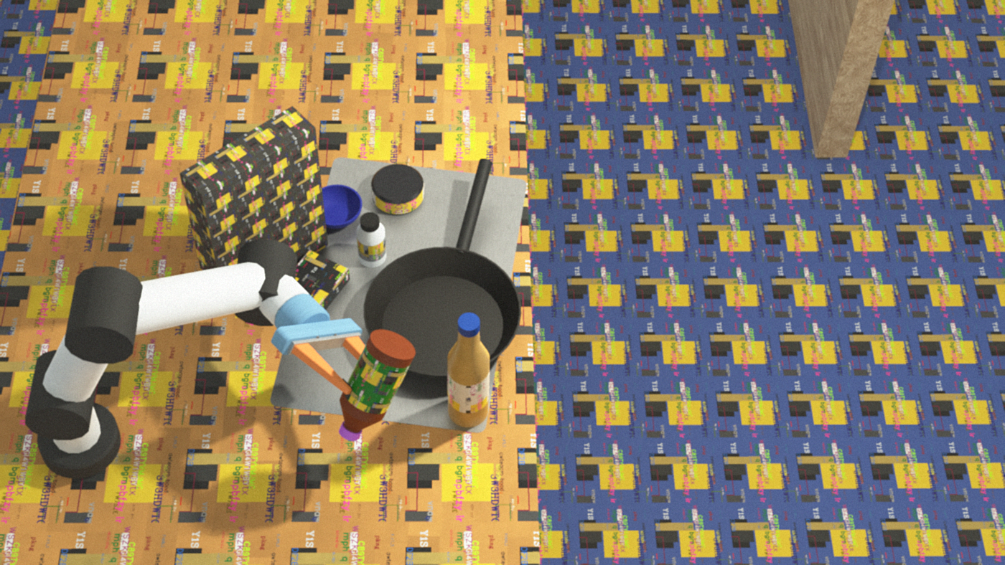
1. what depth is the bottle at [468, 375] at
7.4 ft
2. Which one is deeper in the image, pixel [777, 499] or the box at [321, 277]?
pixel [777, 499]
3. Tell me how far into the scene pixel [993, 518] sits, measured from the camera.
11.0 ft
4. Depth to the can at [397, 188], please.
8.5 ft
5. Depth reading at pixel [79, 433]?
7.2 ft
